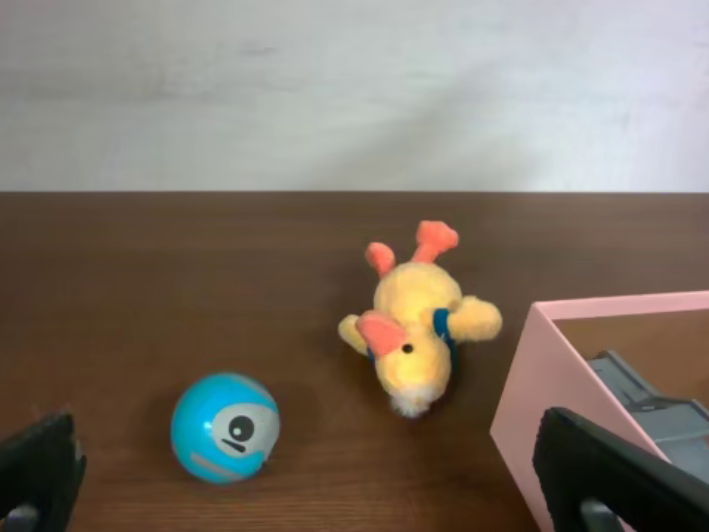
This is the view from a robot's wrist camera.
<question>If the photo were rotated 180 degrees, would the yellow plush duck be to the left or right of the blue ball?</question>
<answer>left</answer>
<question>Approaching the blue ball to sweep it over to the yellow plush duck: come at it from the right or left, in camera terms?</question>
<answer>left</answer>
